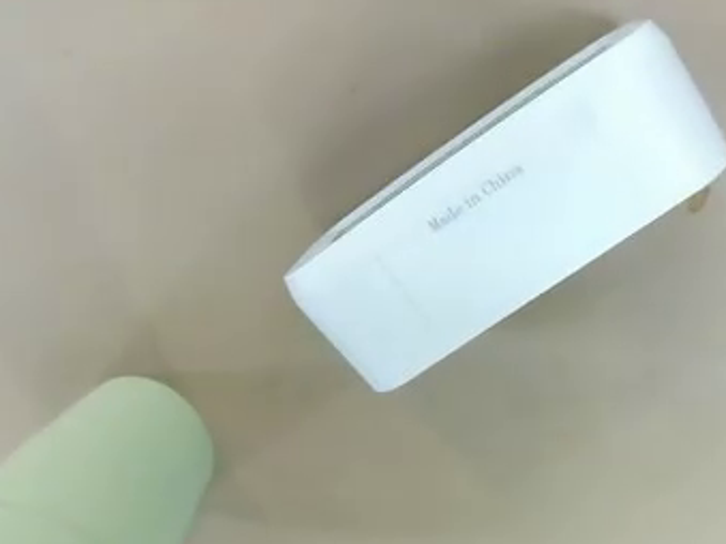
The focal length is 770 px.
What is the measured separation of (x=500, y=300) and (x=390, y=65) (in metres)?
0.10

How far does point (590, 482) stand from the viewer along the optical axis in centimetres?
30.8

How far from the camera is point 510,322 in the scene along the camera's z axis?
0.966 ft

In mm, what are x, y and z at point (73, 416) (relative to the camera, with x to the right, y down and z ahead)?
(-114, 52, 286)

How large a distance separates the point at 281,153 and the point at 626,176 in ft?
0.45

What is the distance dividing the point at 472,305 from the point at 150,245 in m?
0.15

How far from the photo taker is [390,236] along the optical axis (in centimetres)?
21.9

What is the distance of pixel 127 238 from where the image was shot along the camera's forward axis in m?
0.31

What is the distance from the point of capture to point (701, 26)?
0.830ft

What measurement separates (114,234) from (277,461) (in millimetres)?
119

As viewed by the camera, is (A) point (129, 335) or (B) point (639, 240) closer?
(B) point (639, 240)

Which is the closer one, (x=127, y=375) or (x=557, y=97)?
(x=557, y=97)

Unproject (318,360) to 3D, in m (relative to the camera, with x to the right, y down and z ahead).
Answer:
(-0.019, 0.035, 0.312)

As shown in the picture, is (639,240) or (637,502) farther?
(637,502)

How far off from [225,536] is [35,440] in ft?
0.38

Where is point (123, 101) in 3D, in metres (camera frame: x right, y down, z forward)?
(-0.096, -0.069, 0.296)

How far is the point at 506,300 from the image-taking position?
220 millimetres

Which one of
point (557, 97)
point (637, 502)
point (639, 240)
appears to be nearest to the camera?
point (557, 97)

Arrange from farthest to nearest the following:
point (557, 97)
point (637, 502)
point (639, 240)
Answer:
1. point (637, 502)
2. point (639, 240)
3. point (557, 97)

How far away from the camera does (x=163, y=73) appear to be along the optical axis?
0.953ft

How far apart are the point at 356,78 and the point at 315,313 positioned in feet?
0.32

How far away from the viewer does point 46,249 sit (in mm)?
319

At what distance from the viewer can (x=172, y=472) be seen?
287mm
